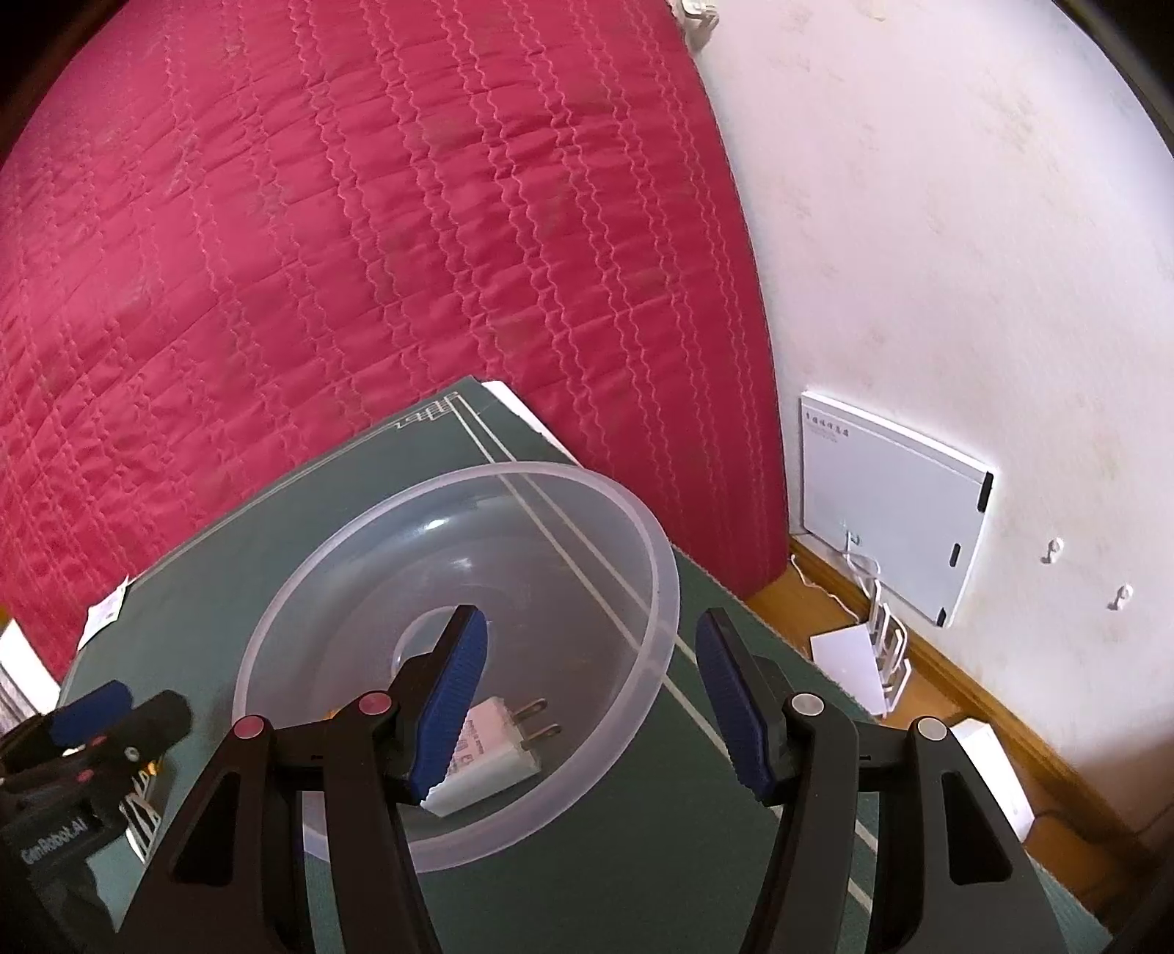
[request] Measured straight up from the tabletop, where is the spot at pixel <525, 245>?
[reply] 142 mm.
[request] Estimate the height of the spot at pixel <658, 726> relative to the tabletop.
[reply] 0 mm.
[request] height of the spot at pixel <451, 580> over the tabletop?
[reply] 0 mm.
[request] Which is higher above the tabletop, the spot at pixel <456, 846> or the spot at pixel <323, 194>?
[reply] The spot at pixel <323, 194>.
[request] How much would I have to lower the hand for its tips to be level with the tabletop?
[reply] 54 mm.
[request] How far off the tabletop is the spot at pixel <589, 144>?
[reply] 266 mm.
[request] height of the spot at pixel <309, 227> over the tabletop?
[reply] 281 mm.
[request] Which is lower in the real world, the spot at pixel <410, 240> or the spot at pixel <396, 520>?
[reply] The spot at pixel <396, 520>.
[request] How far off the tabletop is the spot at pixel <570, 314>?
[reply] 29 mm.
